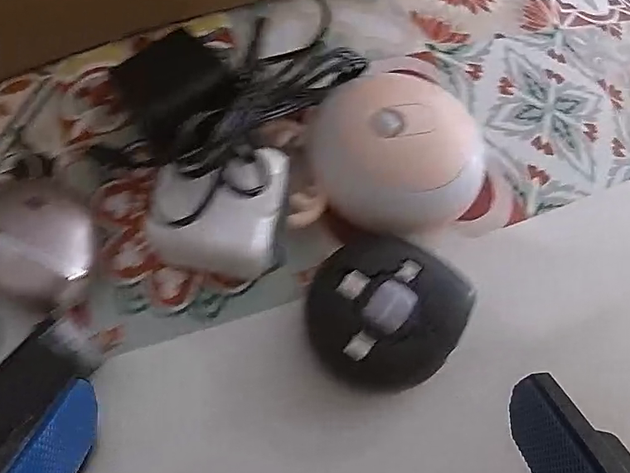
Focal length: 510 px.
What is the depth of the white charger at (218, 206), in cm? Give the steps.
True size ≈ 4.4 cm
Endpoints: (153, 195), (279, 218)
Apparent size = √((279 - 153)² + (218 - 195)²) = 128 px
Distance = focal length × true size / apparent size = 510 × 4.4 / 128 = 17.5 cm
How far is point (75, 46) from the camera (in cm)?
22.4
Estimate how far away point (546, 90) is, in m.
0.235
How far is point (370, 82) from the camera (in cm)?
19.3
